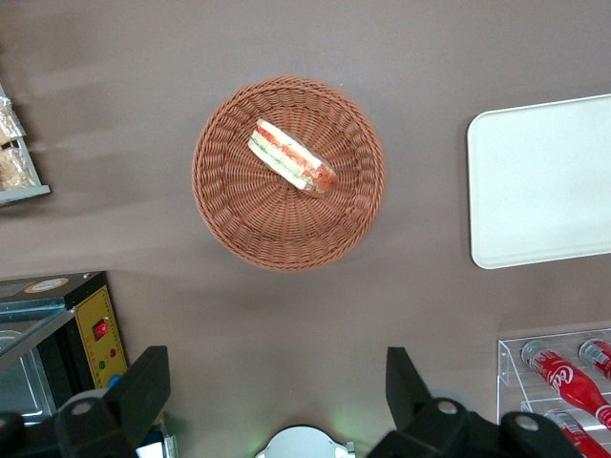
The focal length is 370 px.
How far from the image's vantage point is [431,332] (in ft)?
2.24

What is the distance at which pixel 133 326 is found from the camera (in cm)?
68.0

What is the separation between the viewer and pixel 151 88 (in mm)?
581

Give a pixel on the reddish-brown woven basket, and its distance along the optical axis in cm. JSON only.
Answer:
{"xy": [277, 224], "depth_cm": 62.0}

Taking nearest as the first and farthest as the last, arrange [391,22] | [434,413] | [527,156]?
[434,413], [391,22], [527,156]

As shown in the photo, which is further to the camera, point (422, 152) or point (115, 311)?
point (115, 311)

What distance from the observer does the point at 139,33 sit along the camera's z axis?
0.56 meters

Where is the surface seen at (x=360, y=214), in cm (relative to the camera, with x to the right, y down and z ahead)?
(8.3, -3.1, 58.8)

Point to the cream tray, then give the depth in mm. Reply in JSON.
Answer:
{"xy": [544, 182], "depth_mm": 616}

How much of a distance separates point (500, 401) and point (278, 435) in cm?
44.0

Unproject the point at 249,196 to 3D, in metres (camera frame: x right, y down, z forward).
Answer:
(-0.096, -0.062, 0.609)

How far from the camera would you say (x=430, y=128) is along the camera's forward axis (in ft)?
1.96

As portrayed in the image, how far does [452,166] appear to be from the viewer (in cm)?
61.1

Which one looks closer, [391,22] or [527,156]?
[391,22]

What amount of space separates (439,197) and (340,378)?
0.38m

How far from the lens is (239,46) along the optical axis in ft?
1.86

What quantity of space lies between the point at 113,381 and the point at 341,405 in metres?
0.42

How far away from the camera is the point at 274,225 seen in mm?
620

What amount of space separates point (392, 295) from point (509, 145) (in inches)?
12.46
